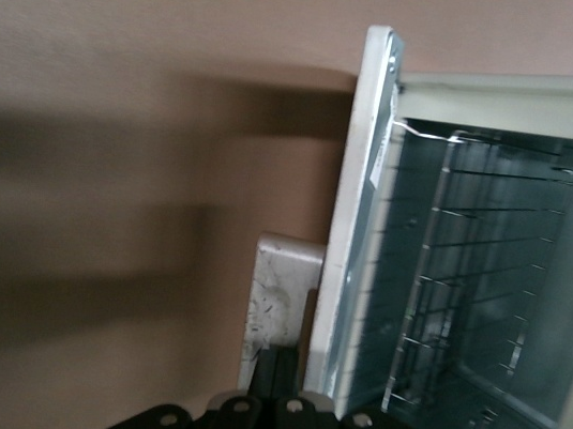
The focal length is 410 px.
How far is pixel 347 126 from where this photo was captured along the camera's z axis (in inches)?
12.11

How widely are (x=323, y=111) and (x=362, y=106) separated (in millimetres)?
164

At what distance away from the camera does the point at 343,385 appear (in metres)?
0.32

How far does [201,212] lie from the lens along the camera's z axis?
26.0cm

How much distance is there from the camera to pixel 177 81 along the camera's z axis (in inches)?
9.10

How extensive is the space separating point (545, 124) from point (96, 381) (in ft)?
0.94

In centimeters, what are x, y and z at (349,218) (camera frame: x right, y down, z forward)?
(2.0, 0.1, 13.1)

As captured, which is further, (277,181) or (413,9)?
(413,9)

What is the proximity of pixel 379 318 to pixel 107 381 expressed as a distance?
0.20 m

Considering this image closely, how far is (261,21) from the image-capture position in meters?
0.25

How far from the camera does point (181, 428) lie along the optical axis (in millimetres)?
102

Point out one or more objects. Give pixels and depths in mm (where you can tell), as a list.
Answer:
- wire rack [477,278]
- door [353,214]: 131 mm
- pale handle [282,282]: 151 mm

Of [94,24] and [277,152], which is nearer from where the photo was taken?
[94,24]

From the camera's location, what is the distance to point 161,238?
0.818 feet

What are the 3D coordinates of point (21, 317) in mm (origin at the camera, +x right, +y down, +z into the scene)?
(-137, 54, 219)

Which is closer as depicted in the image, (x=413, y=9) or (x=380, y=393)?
(x=413, y=9)

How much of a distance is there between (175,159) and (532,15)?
39.0 cm

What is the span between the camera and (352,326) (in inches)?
12.12
